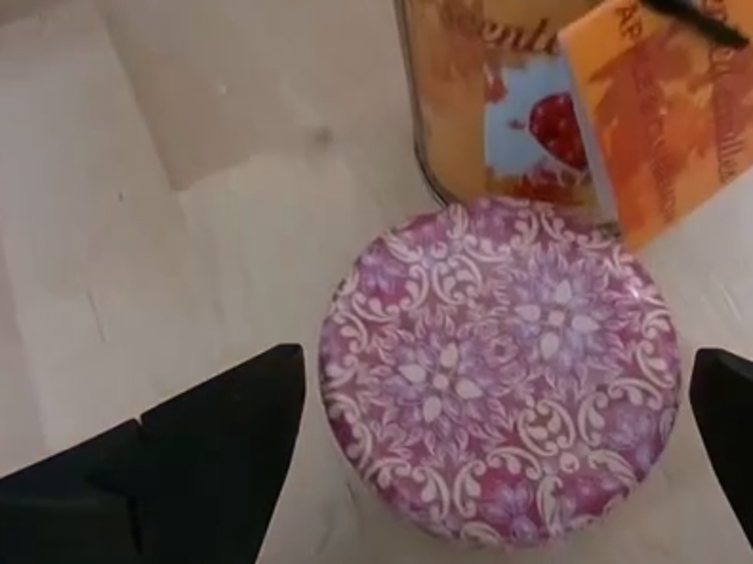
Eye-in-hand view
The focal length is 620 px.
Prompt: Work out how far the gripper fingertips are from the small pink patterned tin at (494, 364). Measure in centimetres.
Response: Around 0.3cm, I'd say.

